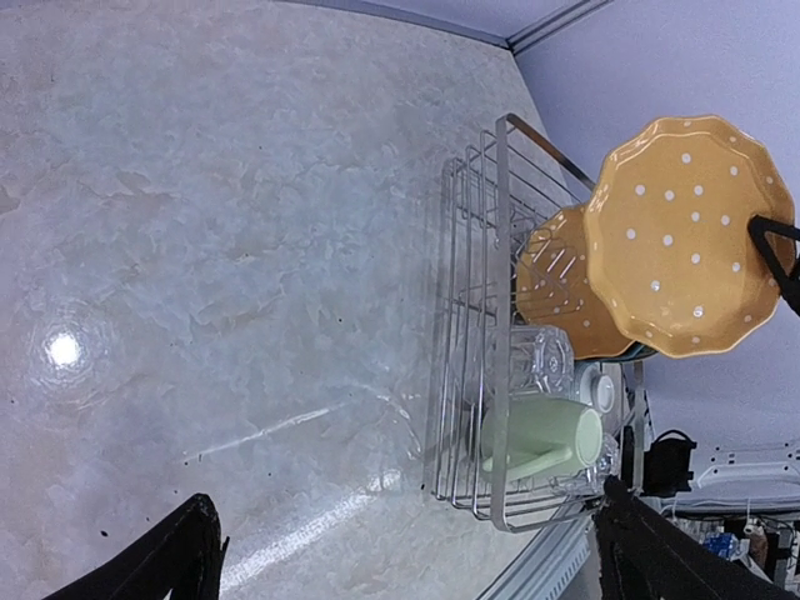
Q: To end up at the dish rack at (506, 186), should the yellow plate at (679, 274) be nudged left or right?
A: left
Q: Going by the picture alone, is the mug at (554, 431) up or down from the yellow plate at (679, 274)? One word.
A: down
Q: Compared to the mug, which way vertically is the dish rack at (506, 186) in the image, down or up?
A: up
